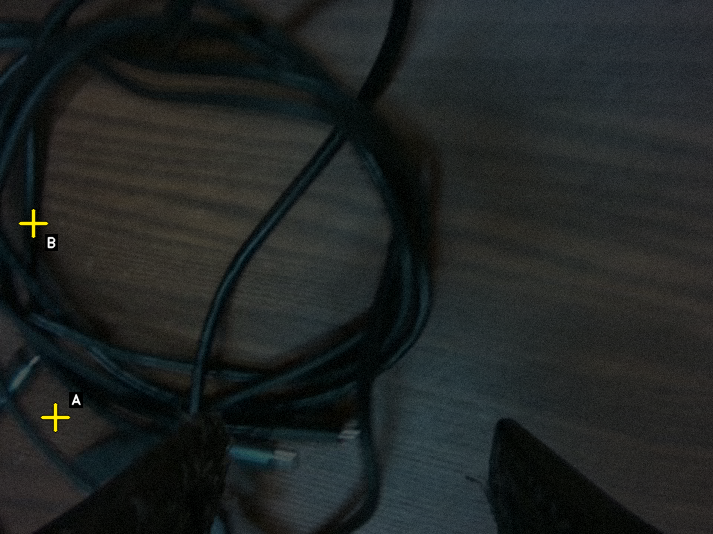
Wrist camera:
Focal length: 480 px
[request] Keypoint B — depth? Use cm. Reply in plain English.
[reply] The distance from the camera to keypoint B is 16.8 cm.
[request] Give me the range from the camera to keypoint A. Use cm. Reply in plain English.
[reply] The depth at keypoint A is 19.4 cm.
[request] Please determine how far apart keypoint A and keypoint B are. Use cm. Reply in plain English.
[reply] A string stretched from keypoint A to keypoint B would measure 8.0 cm.
